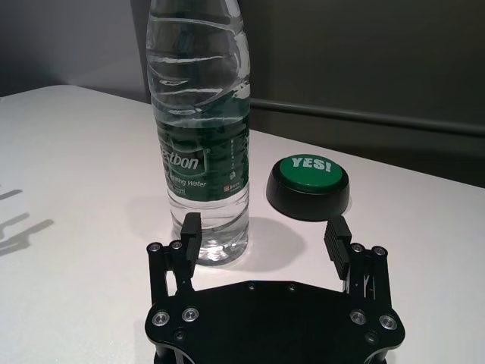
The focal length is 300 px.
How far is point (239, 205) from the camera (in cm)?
23.2
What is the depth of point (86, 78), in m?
0.705
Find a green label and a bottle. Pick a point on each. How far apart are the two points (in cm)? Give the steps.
Green label: pixel (206, 162), depth ~ 19.5 cm
Bottle: pixel (198, 52), depth ~ 16.1 cm
Gap across the image ~ 5.7 cm
Depth gap = 19.5 - 16.1 = 3.4 cm
Straight-line distance = sqrt(gap across the image**2 + depth gap**2) = sqrt(5.7**2 + 3.4**2) = 6.6 cm
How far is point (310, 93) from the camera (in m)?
0.852
